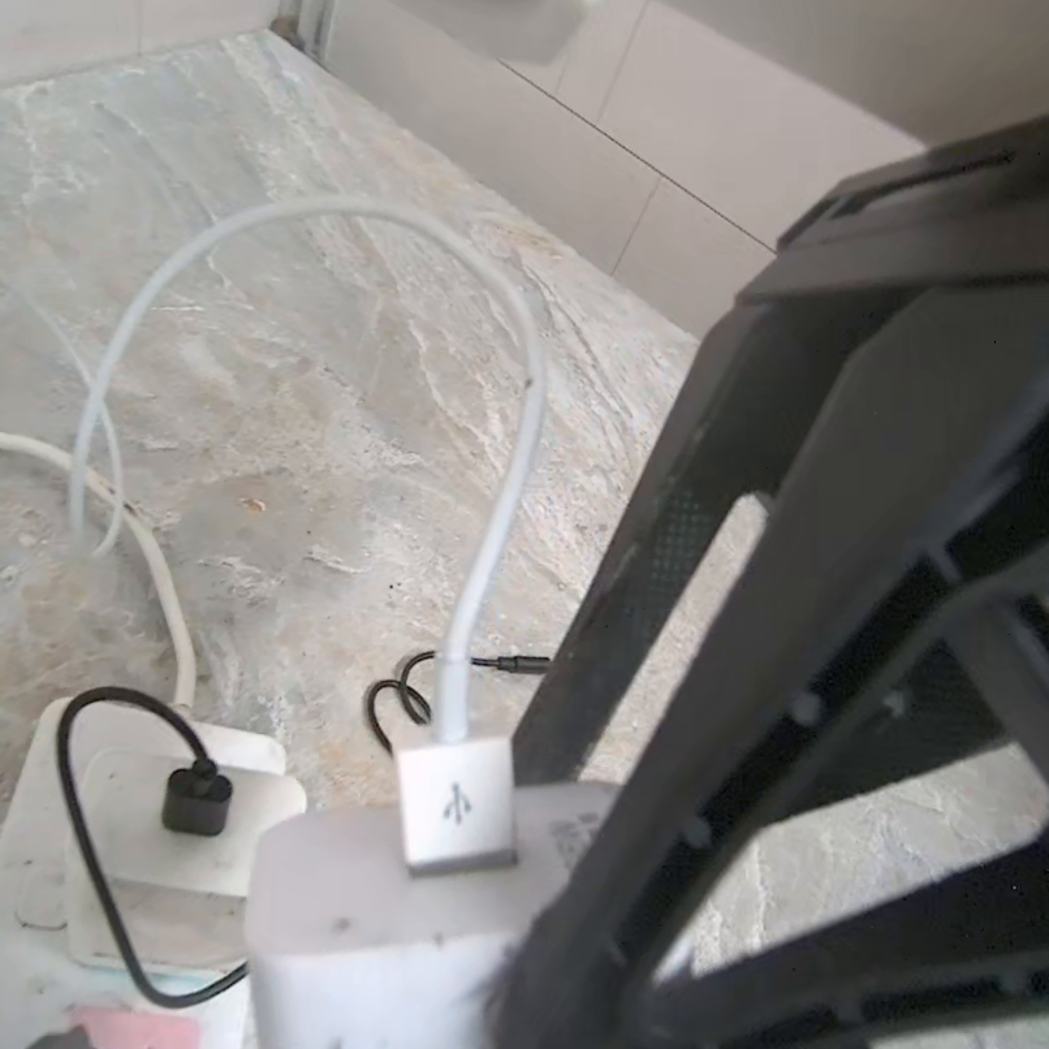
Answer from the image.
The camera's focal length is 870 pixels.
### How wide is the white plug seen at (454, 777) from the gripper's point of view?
roughly 1.4 centimeters

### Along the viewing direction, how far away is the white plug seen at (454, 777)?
10.7 centimeters, roughly.

